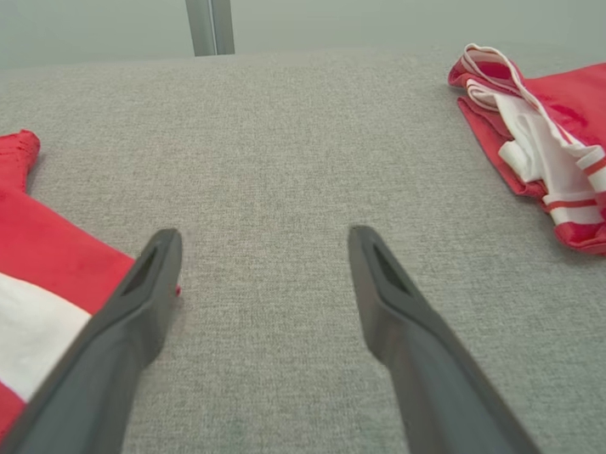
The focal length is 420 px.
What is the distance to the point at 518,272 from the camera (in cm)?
20.5

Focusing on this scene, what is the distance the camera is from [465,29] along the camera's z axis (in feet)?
2.381

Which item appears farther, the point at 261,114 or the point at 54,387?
the point at 261,114

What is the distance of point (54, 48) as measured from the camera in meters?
0.670

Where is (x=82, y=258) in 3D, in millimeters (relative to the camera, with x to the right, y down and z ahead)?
(-96, 14, 175)

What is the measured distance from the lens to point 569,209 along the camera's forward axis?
21.2cm

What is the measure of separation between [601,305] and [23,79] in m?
0.469

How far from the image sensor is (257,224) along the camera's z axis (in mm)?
219

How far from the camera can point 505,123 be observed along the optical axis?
0.276 m

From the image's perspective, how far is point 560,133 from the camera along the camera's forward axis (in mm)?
216

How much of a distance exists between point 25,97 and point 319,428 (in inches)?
13.89

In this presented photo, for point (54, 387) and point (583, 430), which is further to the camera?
point (583, 430)

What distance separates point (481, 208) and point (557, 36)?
684 mm

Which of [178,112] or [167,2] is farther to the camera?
[167,2]

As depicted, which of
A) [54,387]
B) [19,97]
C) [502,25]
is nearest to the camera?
[54,387]

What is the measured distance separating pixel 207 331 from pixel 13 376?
0.241 feet

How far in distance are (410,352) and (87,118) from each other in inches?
11.89

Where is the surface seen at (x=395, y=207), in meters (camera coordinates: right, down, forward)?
(0.048, -0.011, 0.232)

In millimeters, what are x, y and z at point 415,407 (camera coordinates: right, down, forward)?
(19, 30, 75)

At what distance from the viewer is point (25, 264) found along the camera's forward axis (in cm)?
16.7

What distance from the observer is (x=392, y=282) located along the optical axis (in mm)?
93

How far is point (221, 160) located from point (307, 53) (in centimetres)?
21.0

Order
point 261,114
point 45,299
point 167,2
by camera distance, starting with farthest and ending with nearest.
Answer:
1. point 167,2
2. point 261,114
3. point 45,299
